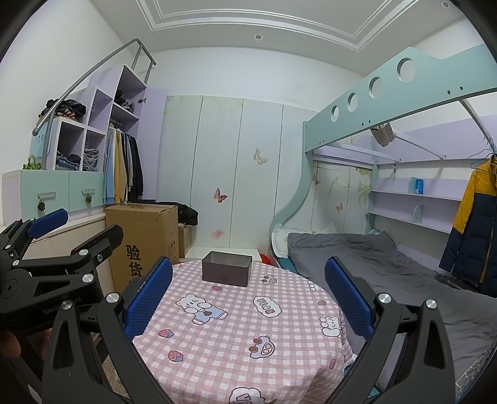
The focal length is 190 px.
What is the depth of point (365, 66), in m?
1.58
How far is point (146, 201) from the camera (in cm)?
160.1
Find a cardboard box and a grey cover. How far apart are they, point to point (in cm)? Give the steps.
Cardboard box: at (183, 230), depth: about 142.7 cm
Grey cover: at (371, 257), depth: about 118.6 cm
Gap across the image: about 144.1 cm
Depth gap = 142.7 - 118.6 = 24.1 cm
Straight-line distance = sqrt(gap across the image^2 + depth gap^2) = sqrt(144.1^2 + 24.1^2) = 146.1 cm
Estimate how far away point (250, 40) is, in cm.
152.4
